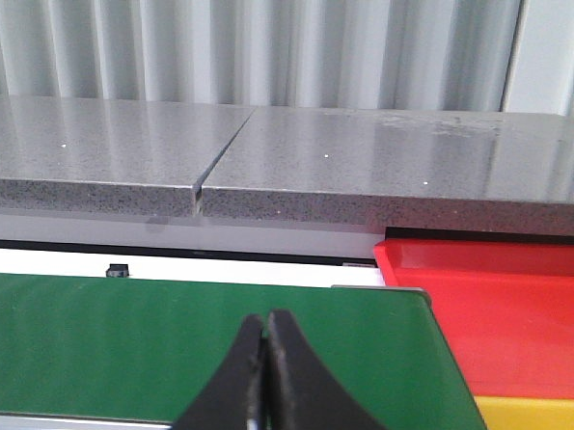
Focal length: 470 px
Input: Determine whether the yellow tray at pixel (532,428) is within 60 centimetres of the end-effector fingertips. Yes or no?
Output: yes
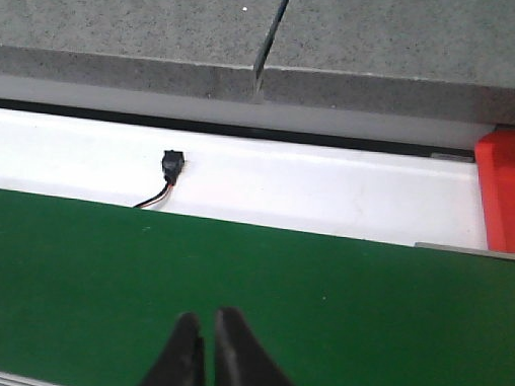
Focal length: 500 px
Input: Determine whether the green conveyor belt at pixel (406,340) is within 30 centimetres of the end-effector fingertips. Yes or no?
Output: yes
